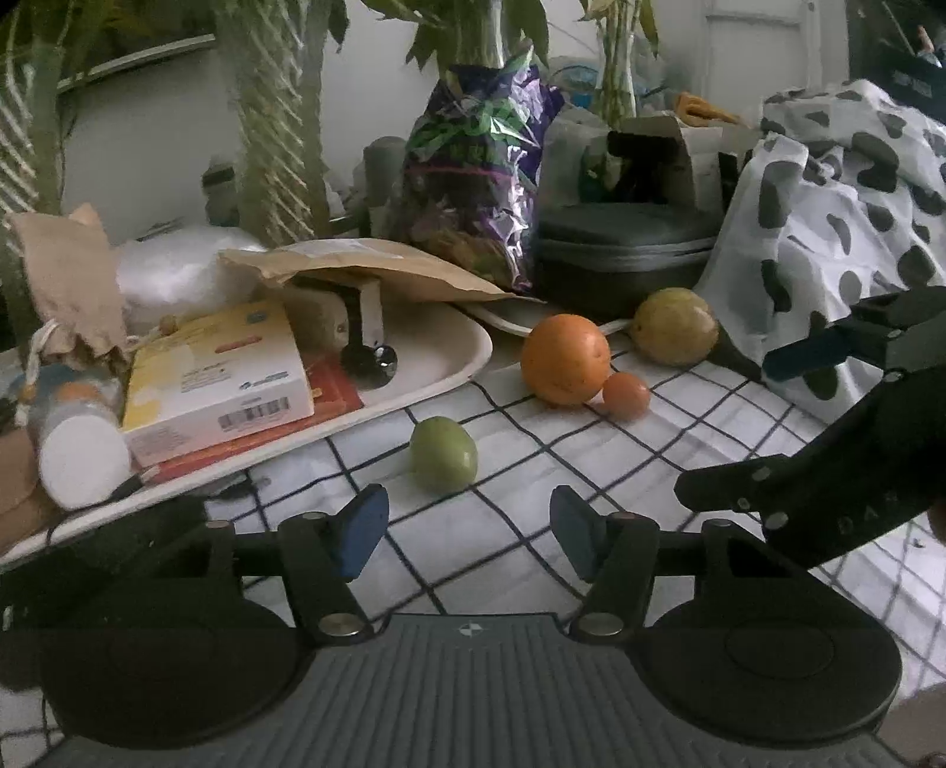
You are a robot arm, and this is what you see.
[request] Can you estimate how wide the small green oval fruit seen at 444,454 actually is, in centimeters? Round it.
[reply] It measures about 3 cm.
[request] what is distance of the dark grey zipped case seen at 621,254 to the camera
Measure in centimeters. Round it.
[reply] Approximately 28 cm.
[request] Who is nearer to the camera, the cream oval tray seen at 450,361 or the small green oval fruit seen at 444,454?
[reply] The nearer one is the small green oval fruit.
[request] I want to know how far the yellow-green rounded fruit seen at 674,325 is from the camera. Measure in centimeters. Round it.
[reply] I'd estimate 27 cm.
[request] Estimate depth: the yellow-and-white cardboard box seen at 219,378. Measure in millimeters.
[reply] The yellow-and-white cardboard box seen at 219,378 sits about 212 mm away.
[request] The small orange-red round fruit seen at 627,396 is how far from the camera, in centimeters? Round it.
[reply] The small orange-red round fruit seen at 627,396 sits about 23 cm away.
